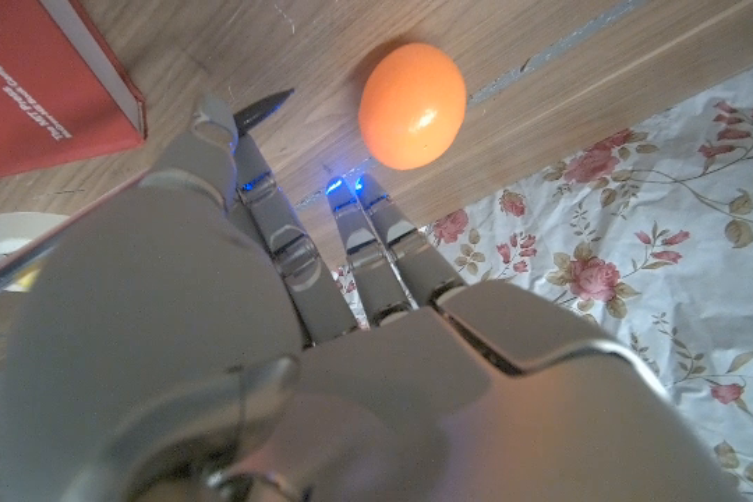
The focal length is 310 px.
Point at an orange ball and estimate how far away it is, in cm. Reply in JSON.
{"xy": [412, 116], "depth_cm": 20.2}
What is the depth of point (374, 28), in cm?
20.7
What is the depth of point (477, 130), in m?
0.344
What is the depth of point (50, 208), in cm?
26.9
